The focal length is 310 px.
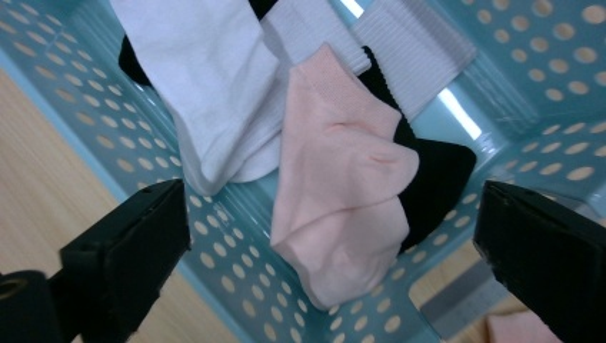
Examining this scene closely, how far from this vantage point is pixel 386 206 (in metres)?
0.168

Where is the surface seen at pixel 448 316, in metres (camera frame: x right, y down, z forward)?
(0.060, 0.060, 0.126)

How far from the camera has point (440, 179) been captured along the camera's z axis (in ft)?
0.608

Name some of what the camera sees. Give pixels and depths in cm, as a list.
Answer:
- light blue perforated basket [543,43]: 15.8 cm
- pink sock [343,193]: 17.3 cm
- white sock [207,92]: 18.9 cm
- black sock [436,177]: 18.6 cm

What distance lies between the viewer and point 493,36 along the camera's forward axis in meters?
0.179

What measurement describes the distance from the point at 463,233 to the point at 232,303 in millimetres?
119

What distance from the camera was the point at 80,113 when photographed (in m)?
0.148

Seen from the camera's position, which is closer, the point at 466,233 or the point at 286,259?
the point at 466,233

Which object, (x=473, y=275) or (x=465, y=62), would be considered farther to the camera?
(x=465, y=62)

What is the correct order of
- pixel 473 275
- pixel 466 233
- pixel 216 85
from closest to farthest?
pixel 473 275
pixel 466 233
pixel 216 85

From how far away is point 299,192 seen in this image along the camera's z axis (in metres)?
0.175

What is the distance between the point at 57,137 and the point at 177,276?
13.3 centimetres

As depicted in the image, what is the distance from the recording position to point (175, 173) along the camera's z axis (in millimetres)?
182

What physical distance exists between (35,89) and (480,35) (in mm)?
235

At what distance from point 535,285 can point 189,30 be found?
8.41 inches

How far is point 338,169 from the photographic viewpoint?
170 mm

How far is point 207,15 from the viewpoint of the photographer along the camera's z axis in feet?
0.641

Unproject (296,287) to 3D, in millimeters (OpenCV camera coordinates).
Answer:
(-4, 75, 199)
